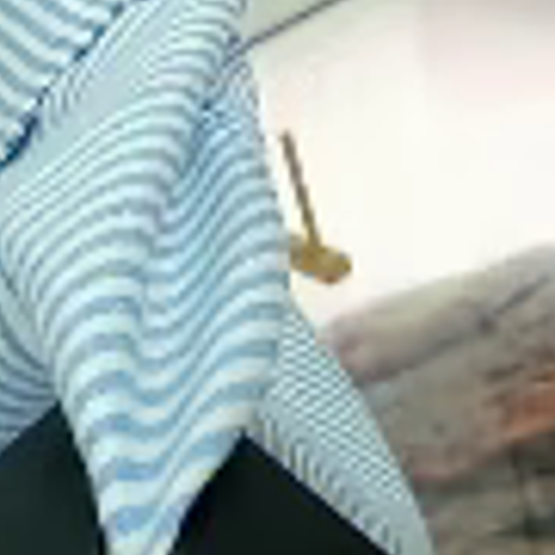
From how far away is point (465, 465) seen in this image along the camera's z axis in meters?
0.760

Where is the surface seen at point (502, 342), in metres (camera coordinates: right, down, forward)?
(0.130, 0.038, 0.844)

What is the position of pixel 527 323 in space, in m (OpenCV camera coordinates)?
(0.145, 0.027, 0.853)

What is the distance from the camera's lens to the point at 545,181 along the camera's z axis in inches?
38.85

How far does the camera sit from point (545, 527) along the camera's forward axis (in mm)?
711

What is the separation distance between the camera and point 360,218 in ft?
3.275

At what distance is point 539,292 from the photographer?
0.878 m

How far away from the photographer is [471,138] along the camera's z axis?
1060 mm

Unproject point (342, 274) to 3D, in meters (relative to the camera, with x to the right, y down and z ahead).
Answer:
(0.042, -0.002, 0.942)

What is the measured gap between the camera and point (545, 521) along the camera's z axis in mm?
714

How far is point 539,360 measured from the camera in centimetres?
82.1

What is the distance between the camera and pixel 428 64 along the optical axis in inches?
46.68
